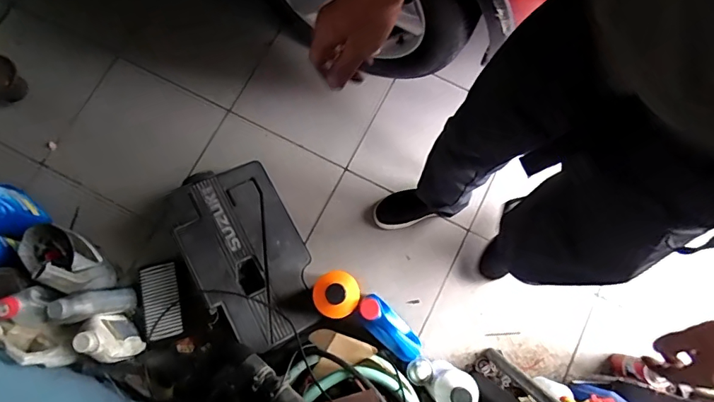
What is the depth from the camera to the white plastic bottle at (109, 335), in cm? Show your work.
Opposite edges: (72, 344), (146, 344)
Physical size across the line of sight ≈ 18.4 cm
Apparent size = 146 - 72 = 74 px
Focal length ≈ 460 px
Depth = focal length × physical size / apparent size = 460 × 18.4 / 74 = 114.4 cm
